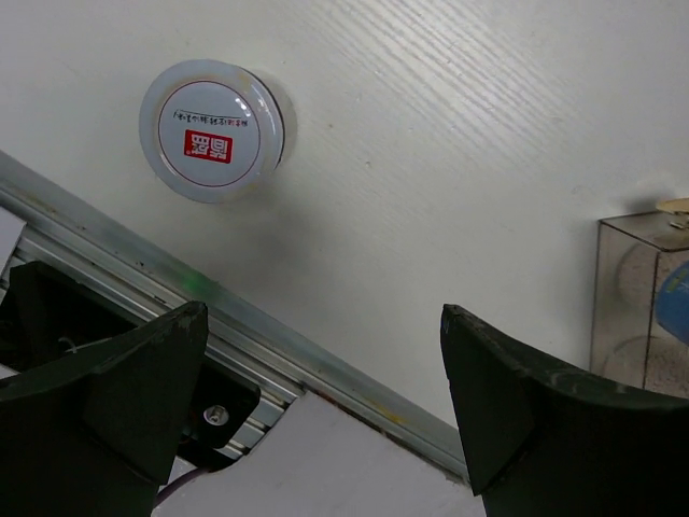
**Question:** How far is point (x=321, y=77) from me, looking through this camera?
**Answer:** about 0.261 m

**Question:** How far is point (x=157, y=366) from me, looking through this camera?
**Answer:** about 0.110 m

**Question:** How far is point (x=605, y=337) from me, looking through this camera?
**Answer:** about 0.322 m

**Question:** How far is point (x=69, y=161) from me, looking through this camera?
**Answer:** about 0.278 m

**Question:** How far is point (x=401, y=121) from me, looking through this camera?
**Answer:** about 0.270 m

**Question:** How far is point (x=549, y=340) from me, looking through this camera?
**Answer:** about 0.327 m

